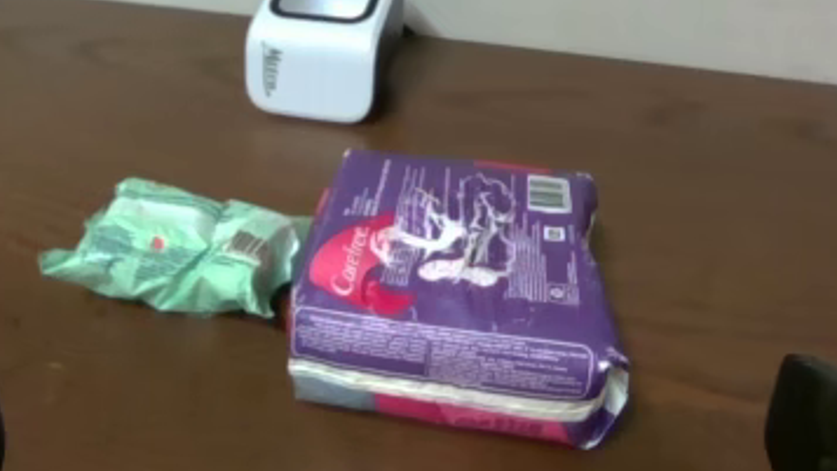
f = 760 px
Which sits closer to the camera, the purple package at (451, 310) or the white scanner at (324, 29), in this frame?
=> The purple package
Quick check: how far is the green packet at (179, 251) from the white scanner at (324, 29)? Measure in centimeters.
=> ~19.3 cm
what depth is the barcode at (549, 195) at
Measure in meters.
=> ~0.333 m
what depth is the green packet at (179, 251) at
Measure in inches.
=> ~13.3 in
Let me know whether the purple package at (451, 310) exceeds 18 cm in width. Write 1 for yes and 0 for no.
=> 0
